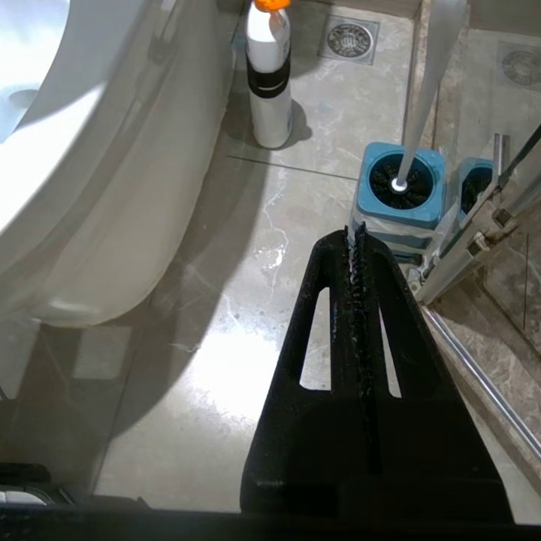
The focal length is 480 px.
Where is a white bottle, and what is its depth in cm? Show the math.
Location: (269, 76)
Edges: (247, 74), (290, 73)
Apparent size = sqrt((290 - 247)^2 + (74 - 73)^2) = 43 px
Actual size ≈ 5.5 cm
Distance from the camera = focal length * actual size / apparent size = 480 * 5.5 / 43 = 61.4 cm
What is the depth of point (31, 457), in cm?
61.0
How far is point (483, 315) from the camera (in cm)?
64.8
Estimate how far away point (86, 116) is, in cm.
34.4
